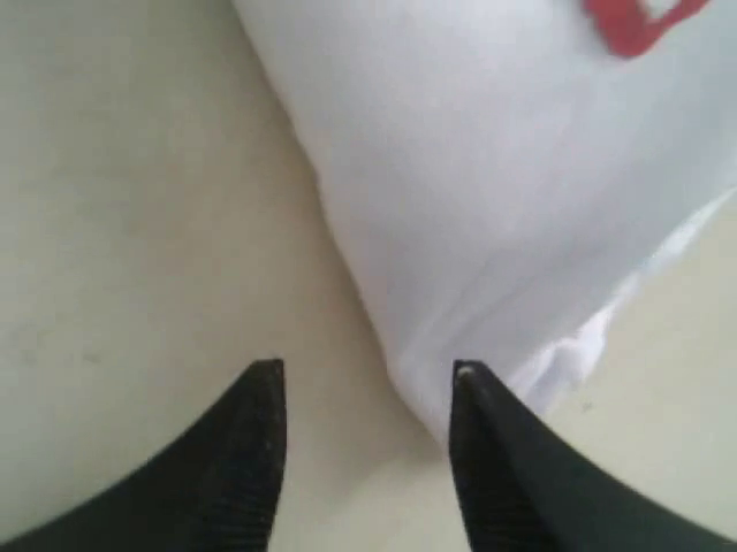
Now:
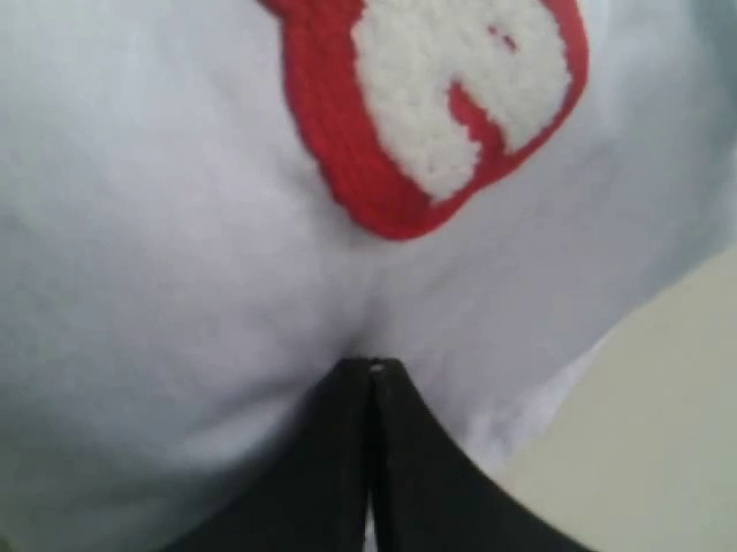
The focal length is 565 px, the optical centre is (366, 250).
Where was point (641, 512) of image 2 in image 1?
out of view
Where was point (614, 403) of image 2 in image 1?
[722, 256]
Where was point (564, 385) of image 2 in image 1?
[680, 234]
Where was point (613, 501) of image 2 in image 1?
[719, 339]
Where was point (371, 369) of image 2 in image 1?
on the gripper
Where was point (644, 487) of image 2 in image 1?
out of view
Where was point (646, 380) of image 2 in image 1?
out of view
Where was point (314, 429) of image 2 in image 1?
on the gripper
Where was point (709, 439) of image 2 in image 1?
out of view
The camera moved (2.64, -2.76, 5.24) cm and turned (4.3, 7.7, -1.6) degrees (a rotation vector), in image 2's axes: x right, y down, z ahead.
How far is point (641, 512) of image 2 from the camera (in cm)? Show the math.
Match in image 1: out of view, so can't triangulate
Depth ≈ 20.5 cm
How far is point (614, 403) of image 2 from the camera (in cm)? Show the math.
Match in image 1: (722, 256)
Lens distortion: small
Corrected for the turn = (722, 256) rotated by (-4.3, -7.7, 1.6) degrees = (624, 305)
Disparity in y = 305 - 403 = -98 px
Pixels from centre = 305 - 250 = 55 px
Depth = (focal length · move down - pixels from centre · move ahead) / disparity = (565 · (-2.76) - 55 · 5.24) / (-98) = (-1559.4 - 288.2) / (-98) = -1847.6 / (-98) = 18.9 cm
